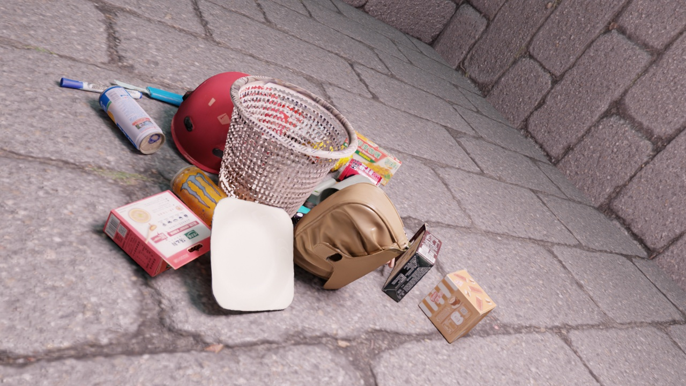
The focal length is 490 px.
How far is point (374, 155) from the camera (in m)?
1.271
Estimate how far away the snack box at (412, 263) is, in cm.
96.3
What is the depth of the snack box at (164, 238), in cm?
71.4
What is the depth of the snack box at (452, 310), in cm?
95.1
